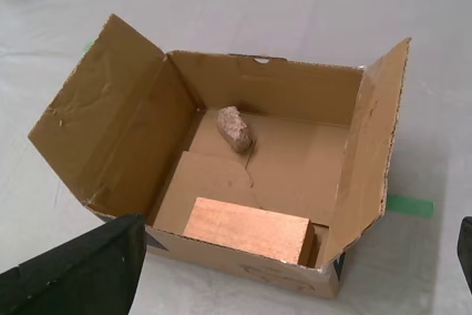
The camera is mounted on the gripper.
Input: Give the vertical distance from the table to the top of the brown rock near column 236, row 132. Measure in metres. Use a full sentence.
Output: The top of the brown rock near column 236, row 132 is 0.043 meters above the table.
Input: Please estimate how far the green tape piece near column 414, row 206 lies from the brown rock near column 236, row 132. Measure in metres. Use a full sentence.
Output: The real-world distance between the green tape piece near column 414, row 206 and the brown rock near column 236, row 132 is approximately 0.205 meters.
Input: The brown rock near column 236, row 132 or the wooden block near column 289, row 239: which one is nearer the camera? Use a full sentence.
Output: From the camera's viewpoint, the closer of the brown rock near column 236, row 132 and the wooden block near column 289, row 239 is the wooden block.
